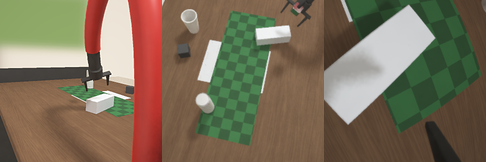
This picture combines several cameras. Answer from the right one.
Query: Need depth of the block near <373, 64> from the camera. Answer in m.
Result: Roughly 0.161m from the viewpoint.
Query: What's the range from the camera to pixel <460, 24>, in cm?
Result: Pixel <460, 24> sits about 31.0cm away.
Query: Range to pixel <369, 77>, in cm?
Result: Estimated at 15.9cm.
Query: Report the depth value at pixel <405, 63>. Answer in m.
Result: Its depth is about 0.179m.
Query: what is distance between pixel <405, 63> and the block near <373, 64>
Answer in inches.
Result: Approximately 1.5in.
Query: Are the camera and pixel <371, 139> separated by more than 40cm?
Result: No
